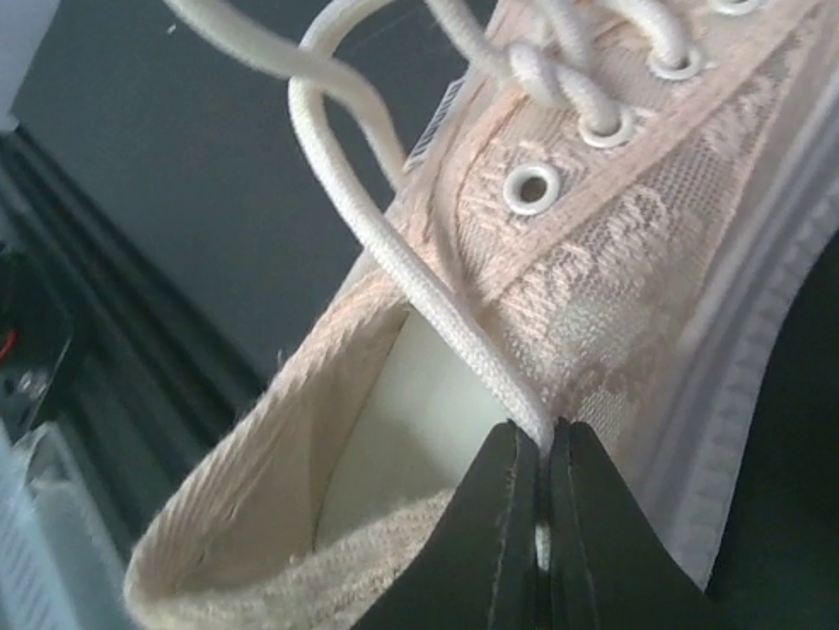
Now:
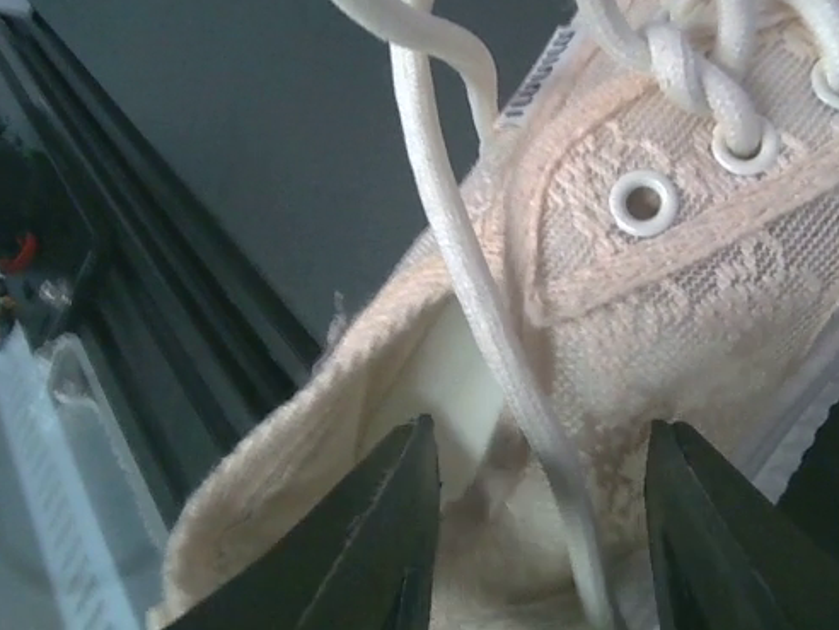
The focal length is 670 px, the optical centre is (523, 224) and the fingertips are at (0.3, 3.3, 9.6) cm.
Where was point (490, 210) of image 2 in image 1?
[407, 229]
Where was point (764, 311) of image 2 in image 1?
[660, 254]
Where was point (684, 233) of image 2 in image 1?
[571, 199]
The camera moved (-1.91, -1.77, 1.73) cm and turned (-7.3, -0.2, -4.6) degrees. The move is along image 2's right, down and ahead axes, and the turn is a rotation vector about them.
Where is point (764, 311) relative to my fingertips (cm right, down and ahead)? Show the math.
Match in image 1: (660, 254)
Lens distortion: small
With the camera's turn undone = (660, 254) rotated by (7.3, 0.2, 4.6) degrees = (663, 180)
Parallax in y = 180 - 311 = -131 px
Pixels from centre = 180 - 224 = -44 px
Depth = (focal length · move down - pixels from centre · move ahead) / parallax = (670 · (-1.77) - (-44) · 1.73) / (-131) = (-1185.9 - (-76.12)) / (-131) = -1109.78 / (-131) = 8.5 cm
Right of the camera = (x - centre x) · depth / focal length = (764 - 523) · 8.5 / 670 = 3.1 cm
Down from the camera = (y - centre y) · depth / focal length = (311 - 224) · 8.5 / 670 = 1.1 cm
From the fingertips = (right, down, depth) - fingertips = (3.1, 1.1, 8.5) - (0.3, 3.3, 9.6) = (2.8, -2.2, -1.1) cm
If I closed now, would that point be between the fingertips? no
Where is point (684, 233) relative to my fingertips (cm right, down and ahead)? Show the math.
Match in image 1: (571, 199)
Lens distortion: small
With the camera's turn undone = (571, 199) rotated by (7.3, 0.2, 4.6) degrees = (579, 117)
Parallax in y = 117 - 233 = -116 px
Pixels from centre = 117 - 224 = -107 px
Depth = (focal length · move down - pixels from centre · move ahead) / parallax = (670 · (-1.77) - (-107) · 1.73) / (-116) = (-1185.9 - (-185.11)) / (-116) = -1000.79 / (-116) = 8.6 cm
Right of the camera = (x - centre x) · depth / focal length = (684 - 523) · 8.6 / 670 = 2.1 cm
Down from the camera = (y - centre y) · depth / focal length = (233 - 224) · 8.6 / 670 = 0.1 cm
From the fingertips = (right, down, depth) - fingertips = (2.1, 0.1, 8.6) - (0.3, 3.3, 9.6) = (1.8, -3.2, -1.0) cm
If I closed now, would that point be between the fingertips? no
